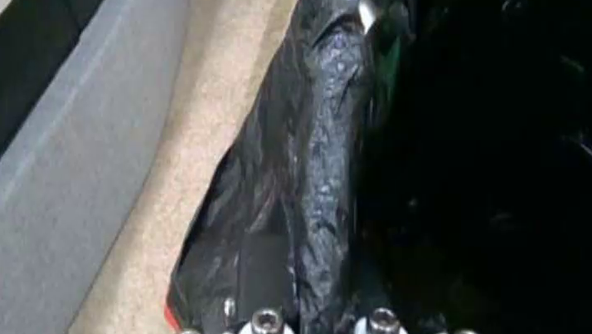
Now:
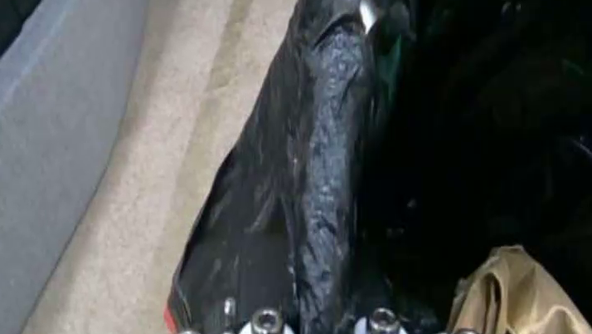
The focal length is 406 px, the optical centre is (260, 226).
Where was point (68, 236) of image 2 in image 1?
[116, 233]
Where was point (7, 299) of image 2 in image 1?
[62, 291]
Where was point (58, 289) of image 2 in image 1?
[106, 283]
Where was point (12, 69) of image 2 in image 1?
[71, 77]
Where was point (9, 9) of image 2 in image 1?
[69, 21]
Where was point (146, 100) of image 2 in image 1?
[188, 104]
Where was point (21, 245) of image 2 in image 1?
[75, 241]
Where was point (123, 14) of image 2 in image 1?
[168, 22]
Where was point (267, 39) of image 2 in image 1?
hidden
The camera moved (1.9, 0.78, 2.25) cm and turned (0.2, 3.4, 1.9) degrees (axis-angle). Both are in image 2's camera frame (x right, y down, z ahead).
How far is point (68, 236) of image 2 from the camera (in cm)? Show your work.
Same point in image 1: (116, 233)
Lens distortion: small
Corrected for the turn = (116, 233) rotated by (-0.2, -3.4, -1.9) degrees = (89, 240)
Disparity in x = 89 - 68 = 21 px
Pixels from centre = 89 - 260 = -171 px
Depth = (focal length * move right - pixels from centre * move ahead) / disparity = (406 * 1.9 - (-171) * 2.25) / 21 = (771.4 - (-384.75)) / 21 = 1156.15 / 21 = 55.1 cm
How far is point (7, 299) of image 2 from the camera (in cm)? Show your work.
Same point in image 1: (62, 291)
Lens distortion: small, but non-square pixels can throw off triangulation
Estimated depth ~ 46.5 cm
